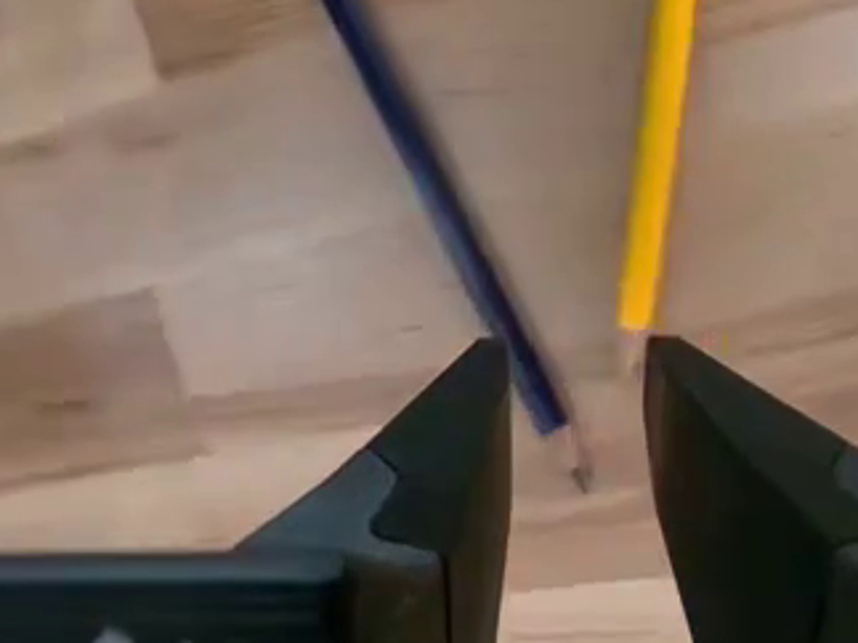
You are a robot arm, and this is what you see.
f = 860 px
<question>Check whether the yellow pencil at (673,41) sits less than 0.05 meters away from the jaw tips. Write 1 for yes and 0 for no.</question>
<answer>0</answer>
<question>As viewed from the wrist camera, by how much is the dark pencil at (397,120) above or below the gripper's line?</question>
<answer>Should be 0.012 meters up.</answer>
<question>how far sideways is the dark pencil at (397,120) from the tool tip</question>
<answer>About 0.033 meters to the left.</answer>
<question>I need the approach-axis distance from the fingertips to the dark pencil at (397,120).</question>
<answer>Around 0.083 meters forward.</answer>
